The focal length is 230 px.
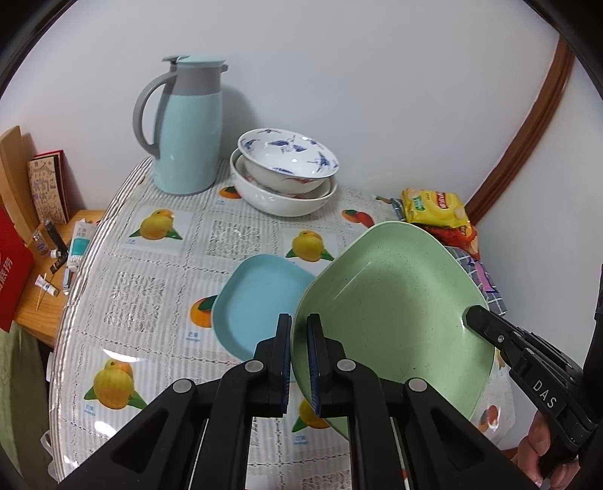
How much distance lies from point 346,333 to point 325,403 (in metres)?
0.077

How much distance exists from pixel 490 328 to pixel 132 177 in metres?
0.557

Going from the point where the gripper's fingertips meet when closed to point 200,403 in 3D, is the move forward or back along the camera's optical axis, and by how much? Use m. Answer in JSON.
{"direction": "back", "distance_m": 0.068}

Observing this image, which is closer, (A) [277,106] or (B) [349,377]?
(B) [349,377]

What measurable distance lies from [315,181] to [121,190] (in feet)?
1.160

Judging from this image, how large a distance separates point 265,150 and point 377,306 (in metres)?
0.382

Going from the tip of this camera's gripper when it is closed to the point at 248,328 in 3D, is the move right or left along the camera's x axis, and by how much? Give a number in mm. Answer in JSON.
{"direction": "left", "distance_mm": 57}

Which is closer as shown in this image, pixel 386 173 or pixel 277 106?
pixel 277 106

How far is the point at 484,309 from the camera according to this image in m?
0.131

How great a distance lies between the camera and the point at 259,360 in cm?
8.4

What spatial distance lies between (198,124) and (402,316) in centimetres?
35.3

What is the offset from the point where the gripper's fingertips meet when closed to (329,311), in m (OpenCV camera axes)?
(0.020, -0.004, 0.011)

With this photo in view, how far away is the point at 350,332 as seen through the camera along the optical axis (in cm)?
14.0

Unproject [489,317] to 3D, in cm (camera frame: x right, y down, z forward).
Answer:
(14.1, 4.0, 12.3)

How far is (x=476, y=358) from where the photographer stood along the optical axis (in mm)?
129

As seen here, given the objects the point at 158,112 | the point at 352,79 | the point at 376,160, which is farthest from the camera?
the point at 376,160

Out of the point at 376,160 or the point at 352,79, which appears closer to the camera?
the point at 352,79

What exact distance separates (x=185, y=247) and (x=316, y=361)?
283 millimetres

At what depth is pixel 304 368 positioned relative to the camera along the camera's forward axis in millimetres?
112

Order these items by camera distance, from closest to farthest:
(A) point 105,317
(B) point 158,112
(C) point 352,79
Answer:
(A) point 105,317
(B) point 158,112
(C) point 352,79

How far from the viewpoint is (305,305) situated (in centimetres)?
12.2

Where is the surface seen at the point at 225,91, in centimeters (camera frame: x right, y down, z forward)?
(-13.9, -32.8, 34.0)

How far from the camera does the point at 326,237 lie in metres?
0.395

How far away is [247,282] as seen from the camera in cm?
28.4

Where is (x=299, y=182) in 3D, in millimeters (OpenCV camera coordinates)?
(2, -120, 336)

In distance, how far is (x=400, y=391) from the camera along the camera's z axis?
2.64 inches

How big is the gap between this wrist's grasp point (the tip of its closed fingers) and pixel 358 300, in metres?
0.046
